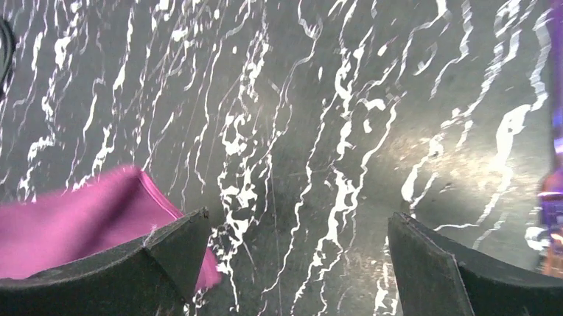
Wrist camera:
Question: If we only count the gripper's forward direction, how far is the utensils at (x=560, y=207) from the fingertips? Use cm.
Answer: 4.9 centimeters

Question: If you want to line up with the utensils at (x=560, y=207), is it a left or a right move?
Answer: Right

